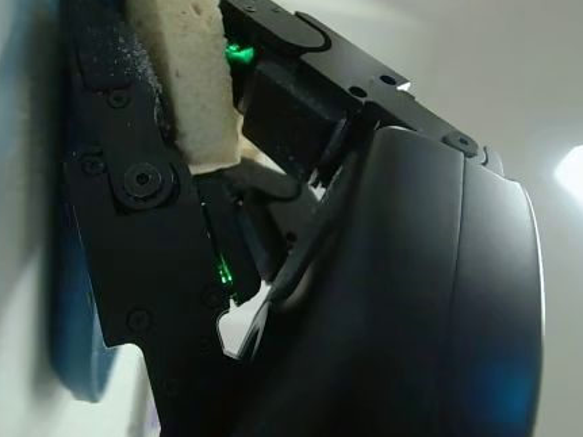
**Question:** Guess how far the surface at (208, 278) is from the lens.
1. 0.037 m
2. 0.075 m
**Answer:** 2. 0.075 m

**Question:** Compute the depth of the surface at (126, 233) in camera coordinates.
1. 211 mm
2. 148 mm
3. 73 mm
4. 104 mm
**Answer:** 3. 73 mm

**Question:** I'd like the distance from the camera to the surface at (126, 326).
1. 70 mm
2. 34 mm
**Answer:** 1. 70 mm

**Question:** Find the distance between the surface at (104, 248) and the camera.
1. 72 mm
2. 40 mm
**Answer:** 1. 72 mm

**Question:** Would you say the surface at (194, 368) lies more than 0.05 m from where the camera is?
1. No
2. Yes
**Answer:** 2. Yes

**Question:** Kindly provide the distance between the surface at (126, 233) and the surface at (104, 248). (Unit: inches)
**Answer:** 0.2 in

